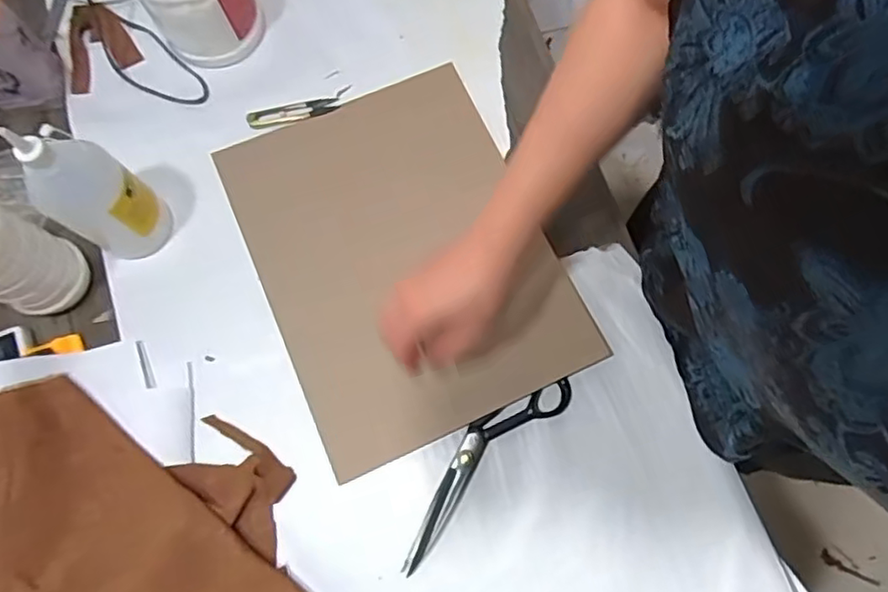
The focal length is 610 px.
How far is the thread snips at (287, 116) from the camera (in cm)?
73.8
